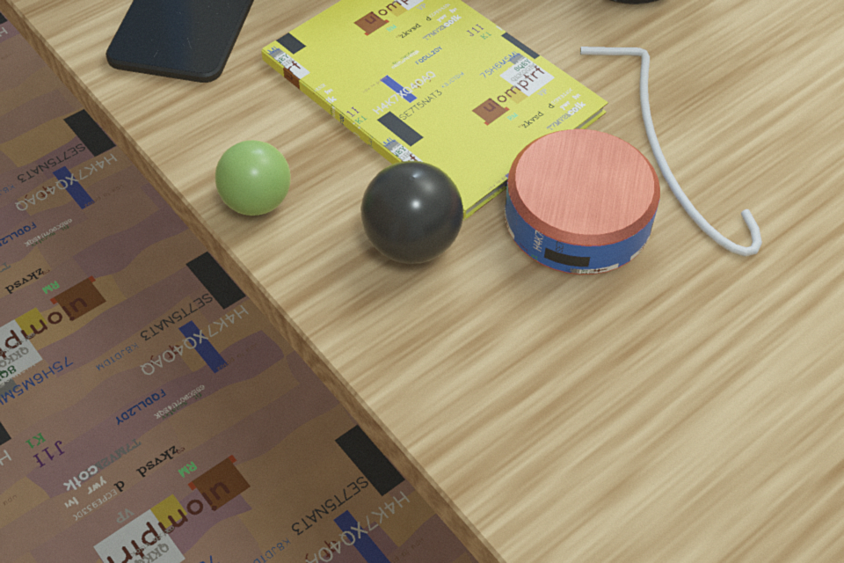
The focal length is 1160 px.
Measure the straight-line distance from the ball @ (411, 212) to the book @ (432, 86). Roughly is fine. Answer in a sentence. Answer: distance from the ball @ (411, 212) to the book @ (432, 86) is roughly 0.14 meters
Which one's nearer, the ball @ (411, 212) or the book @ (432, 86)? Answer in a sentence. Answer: For the ball @ (411, 212) versus the book @ (432, 86), closer to the camera is the ball.
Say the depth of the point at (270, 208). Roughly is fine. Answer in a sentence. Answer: The estimated depth of the point at (270, 208) from the camera is 0.66 meters.
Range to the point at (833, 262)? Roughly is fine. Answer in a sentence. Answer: The point at (833, 262) has a depth from the camera of 0.65 meters.
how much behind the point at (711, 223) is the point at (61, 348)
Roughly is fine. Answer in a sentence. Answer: The depth offset of the point at (61, 348) relative to the point at (711, 223) is 0.81 meters.
